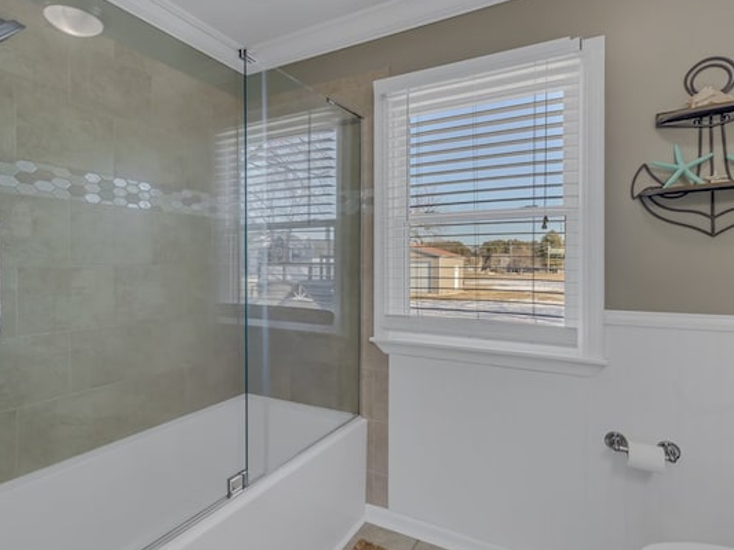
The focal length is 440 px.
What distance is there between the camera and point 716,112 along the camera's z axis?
4.76 feet

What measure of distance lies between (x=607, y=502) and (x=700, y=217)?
1.08m

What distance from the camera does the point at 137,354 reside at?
6.60ft

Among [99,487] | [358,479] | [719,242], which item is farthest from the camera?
[358,479]

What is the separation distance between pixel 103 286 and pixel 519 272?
1.75 meters

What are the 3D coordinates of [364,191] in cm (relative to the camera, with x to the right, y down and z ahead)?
(-1, -41, 215)

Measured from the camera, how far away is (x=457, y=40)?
6.34 ft

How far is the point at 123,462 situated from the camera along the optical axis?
1873mm

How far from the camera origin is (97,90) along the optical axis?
5.86 feet

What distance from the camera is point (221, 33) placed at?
2262mm

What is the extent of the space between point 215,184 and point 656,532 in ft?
7.90

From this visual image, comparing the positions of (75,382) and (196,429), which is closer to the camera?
(75,382)

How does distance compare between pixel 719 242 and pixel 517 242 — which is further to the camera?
pixel 517 242

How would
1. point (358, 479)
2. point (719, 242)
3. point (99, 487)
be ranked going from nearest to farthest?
point (719, 242), point (99, 487), point (358, 479)

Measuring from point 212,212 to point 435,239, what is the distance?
1.17 metres

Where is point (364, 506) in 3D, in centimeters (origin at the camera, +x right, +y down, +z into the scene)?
(-1, 114, 216)

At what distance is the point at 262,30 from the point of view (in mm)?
2253

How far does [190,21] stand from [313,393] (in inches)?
73.5

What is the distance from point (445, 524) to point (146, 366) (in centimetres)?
155

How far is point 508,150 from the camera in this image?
5.94 ft

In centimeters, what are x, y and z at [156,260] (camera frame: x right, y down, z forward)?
(-100, -7, 207)

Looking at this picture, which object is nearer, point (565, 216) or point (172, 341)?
point (565, 216)

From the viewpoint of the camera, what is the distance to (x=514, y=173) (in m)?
1.80
